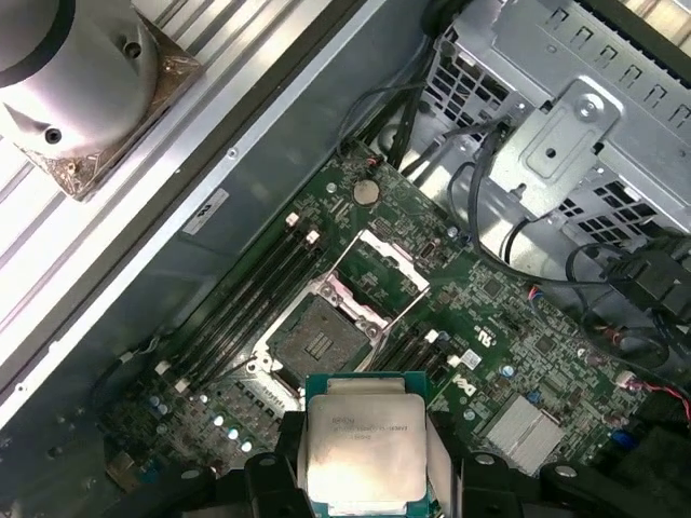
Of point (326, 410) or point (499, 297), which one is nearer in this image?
point (326, 410)

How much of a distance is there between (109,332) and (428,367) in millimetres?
215

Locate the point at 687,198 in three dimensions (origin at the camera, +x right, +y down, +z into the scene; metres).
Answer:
(0.205, -0.039, 0.252)

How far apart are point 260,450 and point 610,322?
285 mm

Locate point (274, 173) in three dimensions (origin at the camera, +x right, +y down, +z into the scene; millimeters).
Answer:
(-43, -57, 268)

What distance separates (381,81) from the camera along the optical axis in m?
0.315

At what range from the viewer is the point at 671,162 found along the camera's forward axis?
25.4cm

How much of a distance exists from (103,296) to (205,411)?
0.173 meters

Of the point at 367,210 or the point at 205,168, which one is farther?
the point at 367,210

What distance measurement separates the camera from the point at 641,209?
0.877 ft

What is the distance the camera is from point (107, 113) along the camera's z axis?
0.334 meters

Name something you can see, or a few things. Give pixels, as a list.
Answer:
- cpu cover [405,267]

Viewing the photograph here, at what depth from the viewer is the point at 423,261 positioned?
0.334 metres

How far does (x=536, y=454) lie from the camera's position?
1.024 feet

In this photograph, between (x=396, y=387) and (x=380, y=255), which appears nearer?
(x=396, y=387)

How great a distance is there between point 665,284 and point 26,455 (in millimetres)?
377

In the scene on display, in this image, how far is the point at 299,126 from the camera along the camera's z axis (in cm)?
24.3

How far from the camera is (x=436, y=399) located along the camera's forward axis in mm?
325
